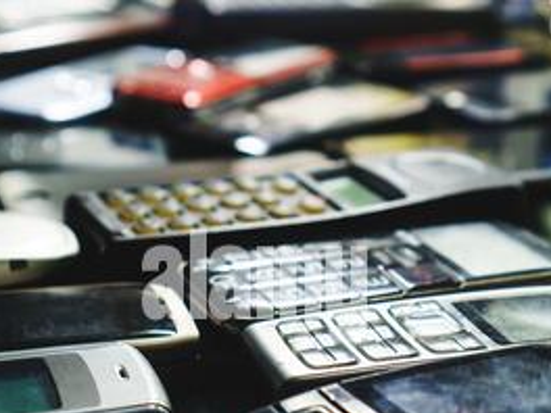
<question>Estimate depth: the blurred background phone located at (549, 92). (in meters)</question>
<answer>roughly 0.735 m</answer>
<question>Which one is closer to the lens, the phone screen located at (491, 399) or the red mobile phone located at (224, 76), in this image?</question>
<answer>the phone screen</answer>
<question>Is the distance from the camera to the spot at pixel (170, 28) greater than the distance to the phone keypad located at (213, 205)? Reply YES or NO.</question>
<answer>YES</answer>
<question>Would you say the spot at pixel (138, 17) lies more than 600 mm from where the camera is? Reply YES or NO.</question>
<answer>YES</answer>
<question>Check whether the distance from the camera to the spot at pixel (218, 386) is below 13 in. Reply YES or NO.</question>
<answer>NO</answer>
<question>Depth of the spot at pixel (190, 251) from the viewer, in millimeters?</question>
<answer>roughly 543 mm</answer>
